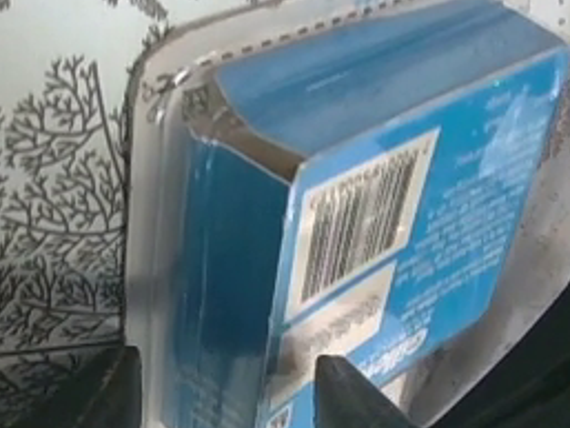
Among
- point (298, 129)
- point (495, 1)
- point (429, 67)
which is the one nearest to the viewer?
point (298, 129)

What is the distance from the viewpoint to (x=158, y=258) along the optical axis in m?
0.142

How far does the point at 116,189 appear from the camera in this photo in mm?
127

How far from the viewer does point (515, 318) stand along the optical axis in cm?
34.7

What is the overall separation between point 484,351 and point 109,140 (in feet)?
0.801

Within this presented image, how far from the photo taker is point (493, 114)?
16.0 cm

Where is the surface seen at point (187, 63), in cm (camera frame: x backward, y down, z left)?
(-12.6, -2.1, 1.4)

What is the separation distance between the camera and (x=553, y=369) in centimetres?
27.0

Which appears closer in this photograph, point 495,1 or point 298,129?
point 298,129

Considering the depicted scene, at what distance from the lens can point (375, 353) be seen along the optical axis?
17.6 centimetres

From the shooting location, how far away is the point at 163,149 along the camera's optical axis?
131 mm

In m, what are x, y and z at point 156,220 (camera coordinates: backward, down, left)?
(-0.137, 0.001, 0.020)

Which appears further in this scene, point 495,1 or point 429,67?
point 495,1

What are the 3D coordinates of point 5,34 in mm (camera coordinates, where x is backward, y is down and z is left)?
(-99, -21, 32)

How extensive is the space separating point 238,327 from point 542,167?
0.536 ft

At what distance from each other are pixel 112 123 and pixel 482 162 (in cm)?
7.7

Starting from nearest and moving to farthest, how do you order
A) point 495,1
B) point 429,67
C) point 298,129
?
1. point 298,129
2. point 429,67
3. point 495,1

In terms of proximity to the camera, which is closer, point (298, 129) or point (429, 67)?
point (298, 129)

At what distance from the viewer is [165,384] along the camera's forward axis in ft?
0.524

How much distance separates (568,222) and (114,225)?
0.243 metres

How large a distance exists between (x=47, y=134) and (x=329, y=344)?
0.070 metres

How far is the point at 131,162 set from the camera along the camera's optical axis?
0.126 metres

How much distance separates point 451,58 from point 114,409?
83 millimetres
